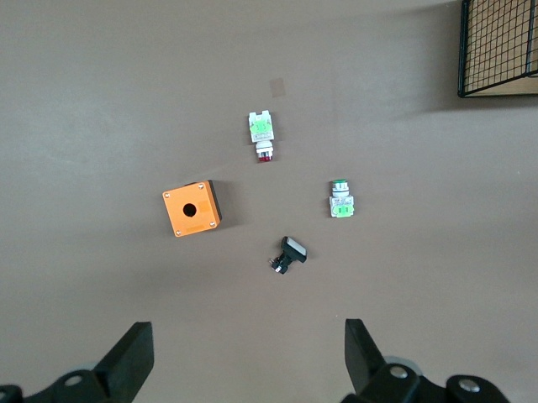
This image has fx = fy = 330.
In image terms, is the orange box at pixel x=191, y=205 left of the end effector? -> Yes.
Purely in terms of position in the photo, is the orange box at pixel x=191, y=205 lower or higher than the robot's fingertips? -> Higher.
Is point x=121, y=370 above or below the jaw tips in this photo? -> Below.
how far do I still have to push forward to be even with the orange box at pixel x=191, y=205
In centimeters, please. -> 37.4
